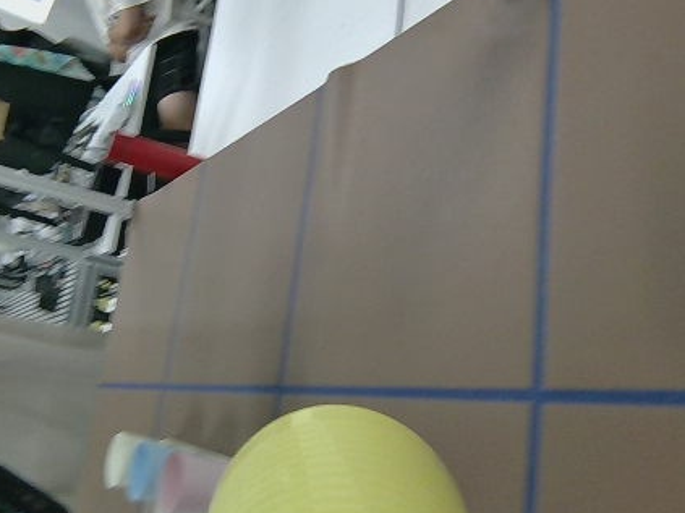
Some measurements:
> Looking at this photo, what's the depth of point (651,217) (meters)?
0.525 metres
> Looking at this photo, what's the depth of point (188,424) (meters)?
1.106 metres
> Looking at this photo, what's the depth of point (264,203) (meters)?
1.059 metres
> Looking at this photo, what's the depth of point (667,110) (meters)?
0.532 metres
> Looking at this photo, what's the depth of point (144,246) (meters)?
1.504 metres
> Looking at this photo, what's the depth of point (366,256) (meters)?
0.806 metres
